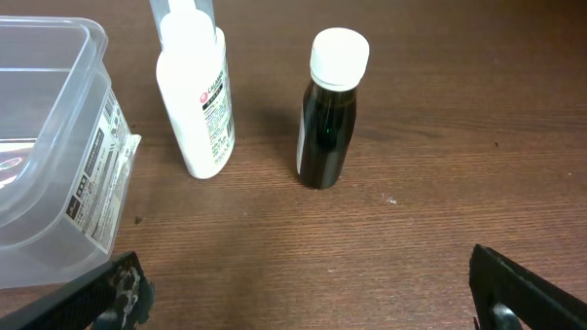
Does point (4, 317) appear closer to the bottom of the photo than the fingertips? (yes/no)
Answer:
yes
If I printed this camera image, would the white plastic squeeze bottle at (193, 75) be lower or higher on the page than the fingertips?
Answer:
higher
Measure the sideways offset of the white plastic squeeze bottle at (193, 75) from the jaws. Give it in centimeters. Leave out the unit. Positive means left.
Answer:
5.4
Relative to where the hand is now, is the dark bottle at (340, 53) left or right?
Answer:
right
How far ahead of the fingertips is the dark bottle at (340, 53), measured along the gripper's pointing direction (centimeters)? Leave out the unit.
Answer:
9.8
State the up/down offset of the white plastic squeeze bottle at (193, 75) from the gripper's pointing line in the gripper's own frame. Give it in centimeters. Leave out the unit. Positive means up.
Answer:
3.9
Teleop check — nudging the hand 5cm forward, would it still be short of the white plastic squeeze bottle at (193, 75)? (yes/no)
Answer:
yes
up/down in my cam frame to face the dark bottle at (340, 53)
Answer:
up
